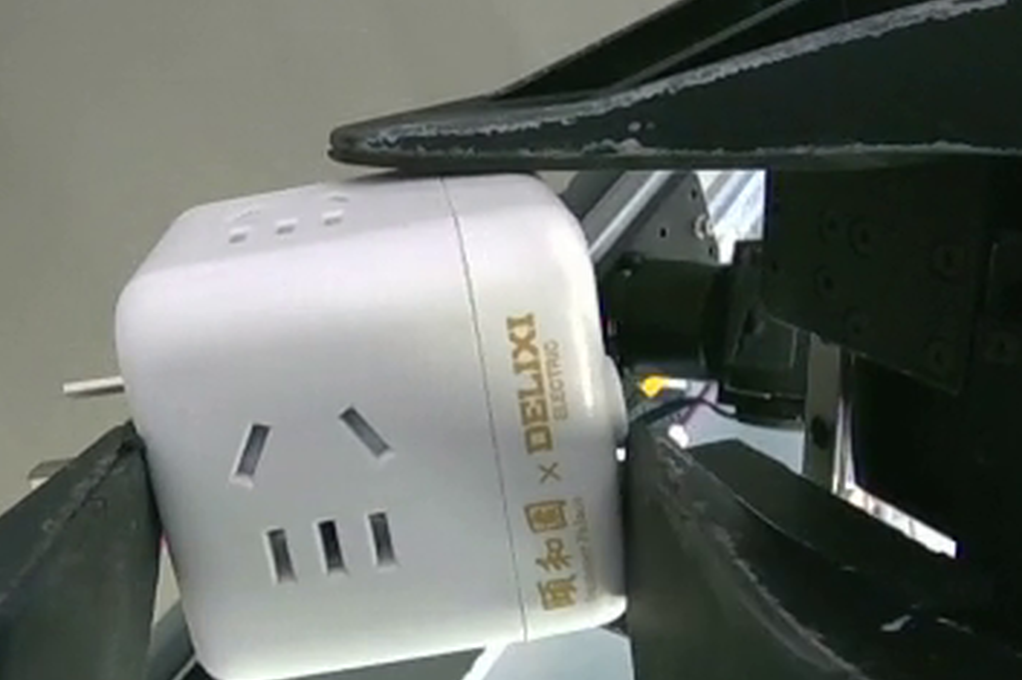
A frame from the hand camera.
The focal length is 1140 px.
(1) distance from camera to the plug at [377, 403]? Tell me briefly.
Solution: Maybe 0.134 metres.
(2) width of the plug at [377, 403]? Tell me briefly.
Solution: That'd be about 0.057 metres.
